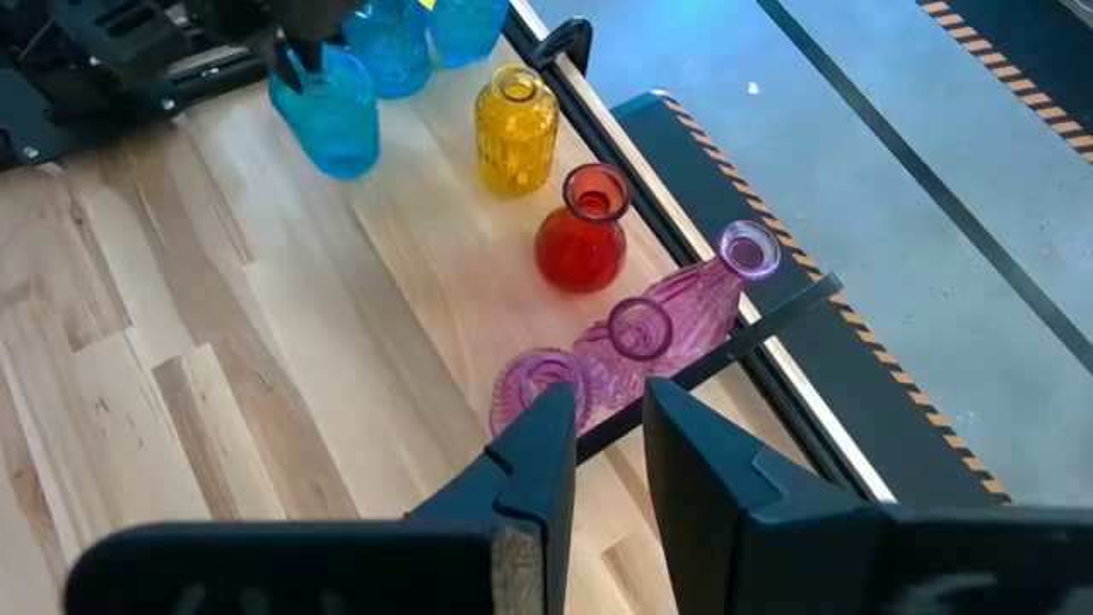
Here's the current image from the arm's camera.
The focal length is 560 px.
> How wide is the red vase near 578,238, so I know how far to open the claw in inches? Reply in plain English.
2.3 inches
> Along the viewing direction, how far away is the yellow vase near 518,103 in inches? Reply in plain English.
Approximately 14.8 inches.
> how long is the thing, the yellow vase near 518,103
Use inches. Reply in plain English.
I'd guess 3.8 inches.
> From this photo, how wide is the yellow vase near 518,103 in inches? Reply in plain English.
I'd say 2.3 inches.
